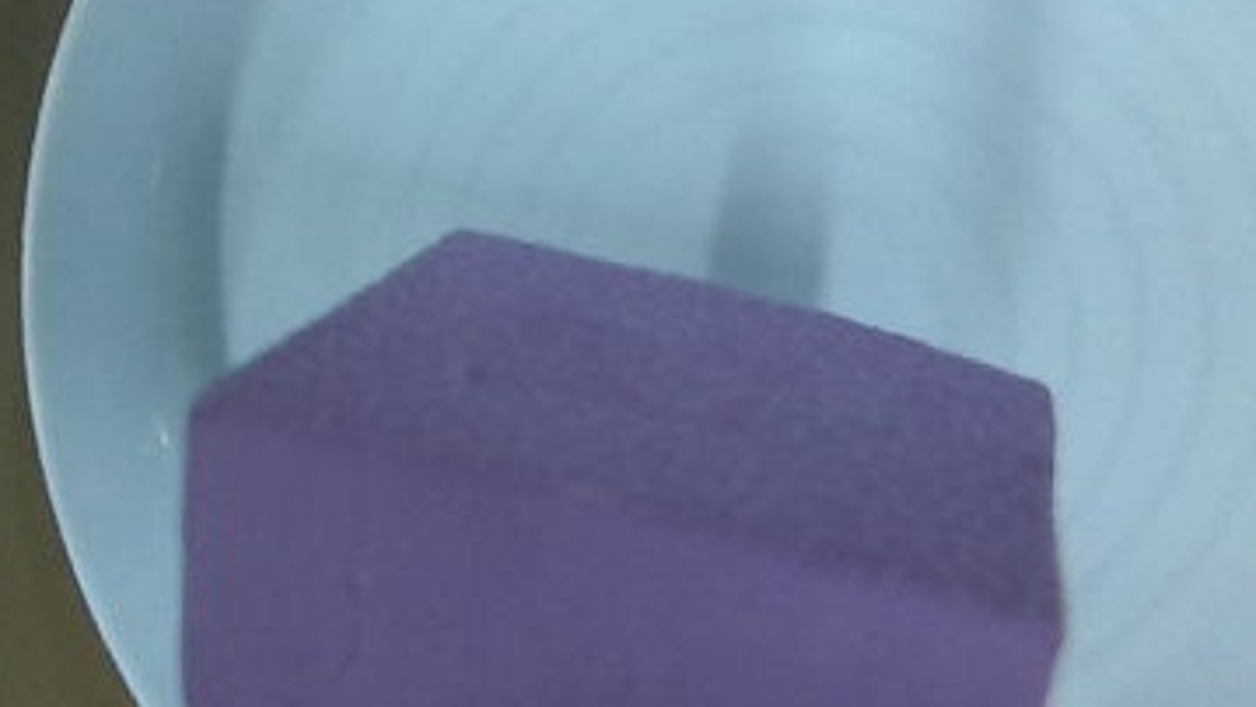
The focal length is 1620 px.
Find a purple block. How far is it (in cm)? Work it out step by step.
Position in the image: (624, 593)
Edges: (187, 654), (1051, 654)
Size in pixels = 1051 - 187 = 864 px
Actual size: about 6.2 cm
Depth = focal length * actual size / size in pixels = 1620 * 6.2 / 864 = 11.6 cm
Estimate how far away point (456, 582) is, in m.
0.116
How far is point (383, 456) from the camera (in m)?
0.116
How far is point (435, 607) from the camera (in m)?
0.117
